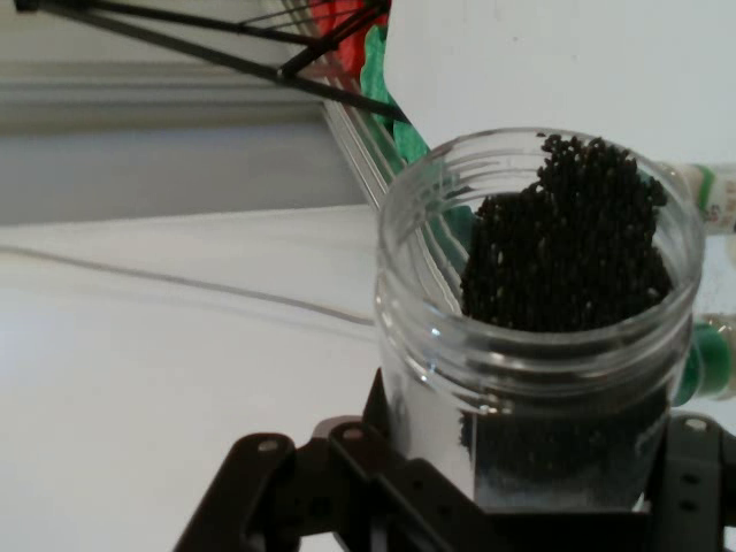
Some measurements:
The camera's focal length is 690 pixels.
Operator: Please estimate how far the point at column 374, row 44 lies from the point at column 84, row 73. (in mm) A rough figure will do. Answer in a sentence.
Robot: It's about 448 mm.
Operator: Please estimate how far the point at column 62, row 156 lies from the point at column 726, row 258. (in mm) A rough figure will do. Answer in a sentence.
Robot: It's about 889 mm.
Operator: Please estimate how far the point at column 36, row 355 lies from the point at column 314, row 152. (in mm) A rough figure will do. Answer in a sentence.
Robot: It's about 538 mm.
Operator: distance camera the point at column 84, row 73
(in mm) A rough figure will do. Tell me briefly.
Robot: Maybe 1076 mm.
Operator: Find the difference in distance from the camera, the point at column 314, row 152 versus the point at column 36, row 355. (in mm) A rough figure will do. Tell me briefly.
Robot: 378 mm, approximately.
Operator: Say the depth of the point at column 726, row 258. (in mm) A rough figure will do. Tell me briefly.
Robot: Roughly 394 mm.
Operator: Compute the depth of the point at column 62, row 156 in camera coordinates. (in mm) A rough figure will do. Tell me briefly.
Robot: Maybe 997 mm.
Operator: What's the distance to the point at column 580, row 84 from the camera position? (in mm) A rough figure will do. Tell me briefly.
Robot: Estimated at 501 mm.
